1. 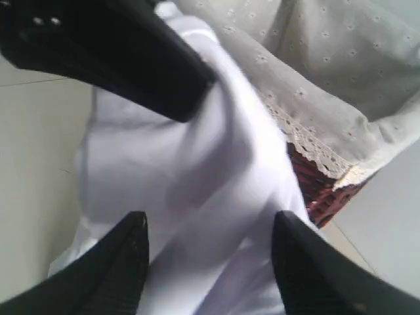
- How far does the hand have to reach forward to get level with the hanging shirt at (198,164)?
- Approx. 29mm.
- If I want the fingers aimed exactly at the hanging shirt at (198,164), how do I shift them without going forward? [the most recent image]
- Left 6mm and up 16mm.
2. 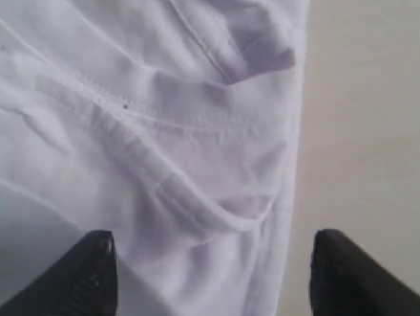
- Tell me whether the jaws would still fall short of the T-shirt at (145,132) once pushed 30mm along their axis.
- Yep.
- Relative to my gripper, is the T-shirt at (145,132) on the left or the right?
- Left.
